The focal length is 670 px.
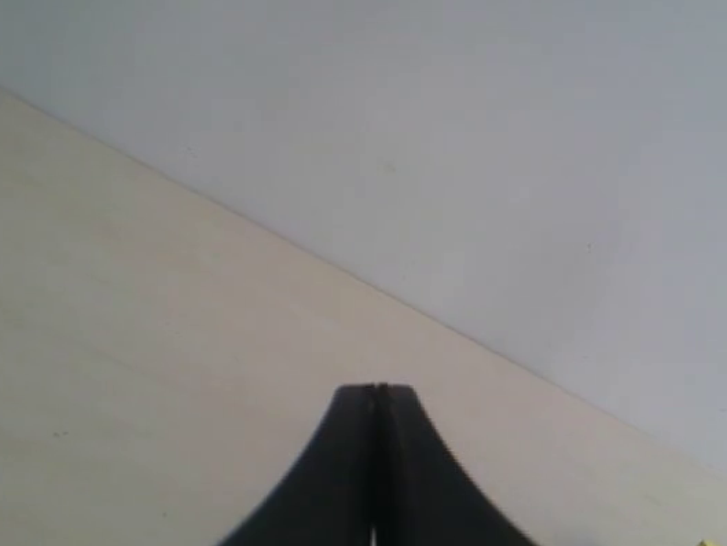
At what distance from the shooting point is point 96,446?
1.202 ft

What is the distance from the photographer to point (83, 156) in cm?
61.3

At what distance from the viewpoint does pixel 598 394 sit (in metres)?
0.831

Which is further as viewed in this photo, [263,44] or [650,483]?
[650,483]

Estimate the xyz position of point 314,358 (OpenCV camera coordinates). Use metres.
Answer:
(-0.040, 0.070, 0.557)

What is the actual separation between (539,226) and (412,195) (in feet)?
0.464

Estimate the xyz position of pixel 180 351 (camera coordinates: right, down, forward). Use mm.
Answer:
(-125, 53, 467)

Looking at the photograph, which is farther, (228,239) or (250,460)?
(228,239)

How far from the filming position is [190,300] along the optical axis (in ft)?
1.717

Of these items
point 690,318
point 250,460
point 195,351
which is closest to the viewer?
point 250,460

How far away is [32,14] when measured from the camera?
60.0 centimetres

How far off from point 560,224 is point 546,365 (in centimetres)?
18.4

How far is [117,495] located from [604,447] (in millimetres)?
561

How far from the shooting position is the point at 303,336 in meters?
0.575

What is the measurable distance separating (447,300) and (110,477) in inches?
18.37

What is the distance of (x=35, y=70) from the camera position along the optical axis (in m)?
0.623

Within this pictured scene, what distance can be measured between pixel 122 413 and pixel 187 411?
1.67 inches

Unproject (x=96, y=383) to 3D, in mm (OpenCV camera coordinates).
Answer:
(-155, 64, 402)

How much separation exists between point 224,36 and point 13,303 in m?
0.317

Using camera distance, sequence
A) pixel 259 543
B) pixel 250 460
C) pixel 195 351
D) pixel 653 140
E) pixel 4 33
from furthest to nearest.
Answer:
pixel 653 140 → pixel 4 33 → pixel 195 351 → pixel 250 460 → pixel 259 543

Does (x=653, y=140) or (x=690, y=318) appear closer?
(x=653, y=140)

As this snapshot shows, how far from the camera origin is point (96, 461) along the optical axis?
359mm

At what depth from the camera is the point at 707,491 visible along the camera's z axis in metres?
0.820
